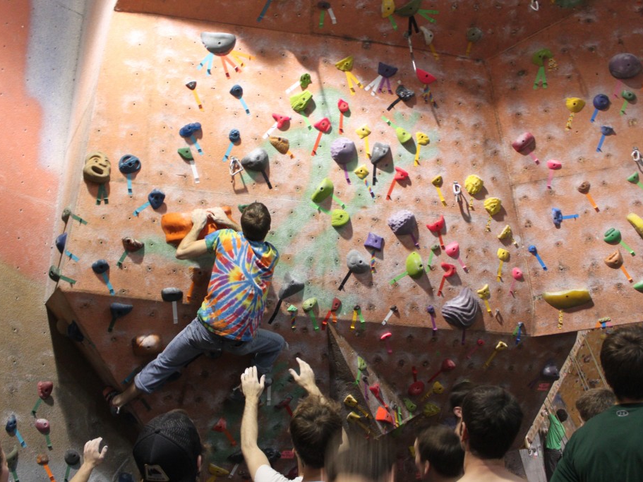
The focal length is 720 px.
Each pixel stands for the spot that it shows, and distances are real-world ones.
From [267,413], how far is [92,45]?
2.52 metres

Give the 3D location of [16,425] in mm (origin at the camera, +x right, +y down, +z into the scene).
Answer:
(-1642, 996, 3902)

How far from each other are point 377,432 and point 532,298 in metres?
1.32

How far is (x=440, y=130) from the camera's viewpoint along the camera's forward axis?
15.6ft

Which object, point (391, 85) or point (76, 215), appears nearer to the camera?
point (76, 215)

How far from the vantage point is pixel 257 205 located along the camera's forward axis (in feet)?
12.4

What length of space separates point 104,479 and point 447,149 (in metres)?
2.91

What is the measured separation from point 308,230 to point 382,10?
1.61 m

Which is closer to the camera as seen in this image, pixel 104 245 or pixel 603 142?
pixel 104 245

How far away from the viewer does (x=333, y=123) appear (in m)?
4.56

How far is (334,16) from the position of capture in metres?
4.72

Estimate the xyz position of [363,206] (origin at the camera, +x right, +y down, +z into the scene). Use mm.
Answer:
(258, -214, 4476)

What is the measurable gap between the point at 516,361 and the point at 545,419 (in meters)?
0.66

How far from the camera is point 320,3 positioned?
15.4ft

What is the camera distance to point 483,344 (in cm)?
458

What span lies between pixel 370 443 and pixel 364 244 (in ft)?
6.34

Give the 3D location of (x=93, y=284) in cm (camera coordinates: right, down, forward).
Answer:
(-122, 23, 387)

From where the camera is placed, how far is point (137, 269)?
156 inches

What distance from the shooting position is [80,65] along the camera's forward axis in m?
4.71

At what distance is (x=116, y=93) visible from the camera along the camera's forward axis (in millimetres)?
4160

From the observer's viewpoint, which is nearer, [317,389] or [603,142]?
[317,389]
